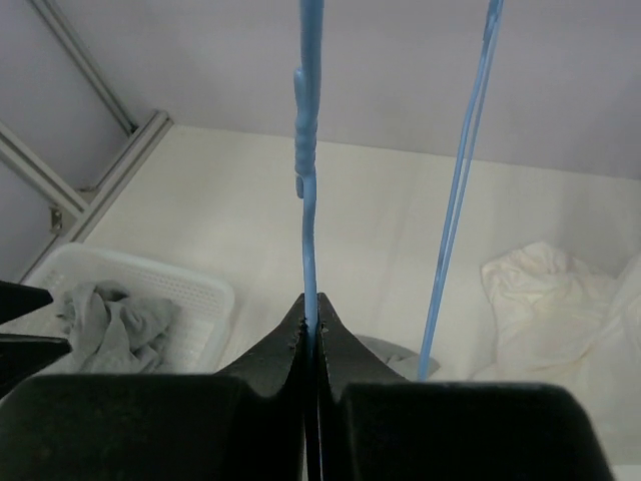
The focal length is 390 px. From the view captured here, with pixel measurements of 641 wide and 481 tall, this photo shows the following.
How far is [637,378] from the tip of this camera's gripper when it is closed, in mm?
337

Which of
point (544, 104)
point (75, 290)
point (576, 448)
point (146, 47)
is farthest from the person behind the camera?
point (146, 47)

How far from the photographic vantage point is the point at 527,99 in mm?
610

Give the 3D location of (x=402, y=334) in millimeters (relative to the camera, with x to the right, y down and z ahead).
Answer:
(121, 133, 580)

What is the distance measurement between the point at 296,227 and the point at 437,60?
1.173ft

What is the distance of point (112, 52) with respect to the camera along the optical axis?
808 millimetres

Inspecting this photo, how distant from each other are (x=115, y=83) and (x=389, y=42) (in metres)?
0.644

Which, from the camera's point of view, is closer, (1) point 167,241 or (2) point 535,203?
(2) point 535,203

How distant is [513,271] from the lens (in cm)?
57.2

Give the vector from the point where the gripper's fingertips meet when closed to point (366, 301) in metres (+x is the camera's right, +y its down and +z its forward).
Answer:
(0.075, 0.070, 0.469)

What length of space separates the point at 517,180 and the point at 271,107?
1.610ft

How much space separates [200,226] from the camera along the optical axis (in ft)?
2.476

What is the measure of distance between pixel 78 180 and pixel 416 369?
0.839m

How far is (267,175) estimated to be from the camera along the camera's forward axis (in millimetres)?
801

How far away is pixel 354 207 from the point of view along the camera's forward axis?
0.722m

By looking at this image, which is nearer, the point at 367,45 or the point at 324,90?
the point at 367,45

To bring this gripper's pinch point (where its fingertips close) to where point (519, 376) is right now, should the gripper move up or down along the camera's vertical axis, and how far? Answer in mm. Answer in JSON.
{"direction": "down", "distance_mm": 147}

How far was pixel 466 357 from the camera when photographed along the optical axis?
54.8 cm

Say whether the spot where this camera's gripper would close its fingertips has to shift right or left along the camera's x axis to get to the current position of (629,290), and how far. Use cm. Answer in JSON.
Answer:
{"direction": "right", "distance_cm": 34.3}

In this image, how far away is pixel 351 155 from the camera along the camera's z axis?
2.606 ft

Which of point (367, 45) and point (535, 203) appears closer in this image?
point (367, 45)

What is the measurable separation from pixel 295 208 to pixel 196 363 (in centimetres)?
32.1

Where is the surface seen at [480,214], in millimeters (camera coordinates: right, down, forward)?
(275, -50, 673)

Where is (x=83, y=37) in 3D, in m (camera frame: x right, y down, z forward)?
(-0.488, -0.425, 0.799)

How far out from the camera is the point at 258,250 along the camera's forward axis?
70.4 centimetres

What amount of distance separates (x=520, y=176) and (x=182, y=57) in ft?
2.218

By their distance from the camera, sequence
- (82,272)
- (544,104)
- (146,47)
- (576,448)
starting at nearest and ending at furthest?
(576,448), (544,104), (82,272), (146,47)
